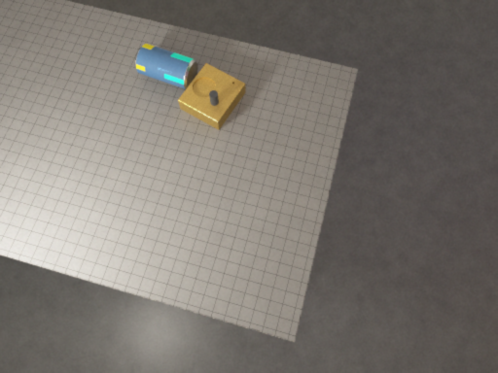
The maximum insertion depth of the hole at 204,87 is 0.6 cm.
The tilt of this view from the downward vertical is 20 degrees.
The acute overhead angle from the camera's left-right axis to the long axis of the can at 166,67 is 21 degrees.
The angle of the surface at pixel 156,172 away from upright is 90 degrees.
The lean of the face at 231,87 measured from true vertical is 89 degrees.
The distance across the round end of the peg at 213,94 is 1.8 cm.
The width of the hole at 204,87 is 5.0 cm.
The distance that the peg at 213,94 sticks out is 3.1 cm.
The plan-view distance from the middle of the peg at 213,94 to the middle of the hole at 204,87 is 4.3 cm.
